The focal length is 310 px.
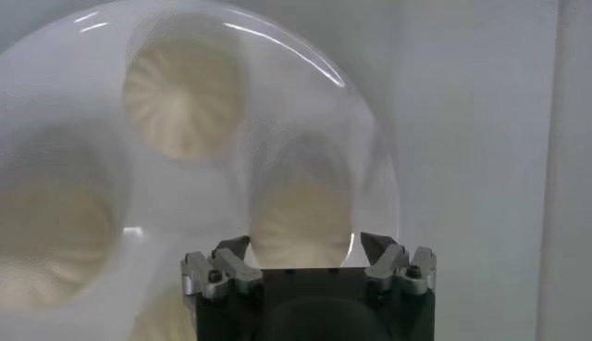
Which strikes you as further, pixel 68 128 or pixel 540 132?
pixel 540 132

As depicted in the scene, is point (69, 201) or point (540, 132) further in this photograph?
point (540, 132)

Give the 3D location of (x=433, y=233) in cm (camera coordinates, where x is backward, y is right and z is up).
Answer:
(-29.3, 13.0, -5.6)

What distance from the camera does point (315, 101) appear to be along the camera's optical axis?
0.243 m

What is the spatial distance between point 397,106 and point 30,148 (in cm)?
28.4

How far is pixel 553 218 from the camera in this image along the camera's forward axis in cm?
33.0

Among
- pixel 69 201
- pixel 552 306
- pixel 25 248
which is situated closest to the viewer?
pixel 25 248

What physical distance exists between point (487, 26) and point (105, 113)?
351mm

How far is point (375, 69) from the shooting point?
0.271 metres

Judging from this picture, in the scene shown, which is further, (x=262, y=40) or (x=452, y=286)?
(x=452, y=286)

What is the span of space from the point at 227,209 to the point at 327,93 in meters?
0.122

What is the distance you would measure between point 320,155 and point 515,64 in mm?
233

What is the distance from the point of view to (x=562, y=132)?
32.8 cm

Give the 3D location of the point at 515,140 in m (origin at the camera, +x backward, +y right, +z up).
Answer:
(-0.313, 0.226, 0.037)

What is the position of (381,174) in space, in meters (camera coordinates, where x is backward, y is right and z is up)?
(-0.253, 0.069, 0.001)

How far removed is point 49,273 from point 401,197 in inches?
10.54

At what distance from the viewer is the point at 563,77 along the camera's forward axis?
325 mm

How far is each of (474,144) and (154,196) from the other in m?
0.297

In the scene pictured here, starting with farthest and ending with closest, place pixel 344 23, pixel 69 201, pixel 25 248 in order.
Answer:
pixel 344 23, pixel 69 201, pixel 25 248

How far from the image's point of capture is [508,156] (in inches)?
12.26

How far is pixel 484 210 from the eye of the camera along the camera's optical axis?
0.307 meters

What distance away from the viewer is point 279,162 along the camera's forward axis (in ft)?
0.818

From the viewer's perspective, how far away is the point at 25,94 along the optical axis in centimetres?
19.3
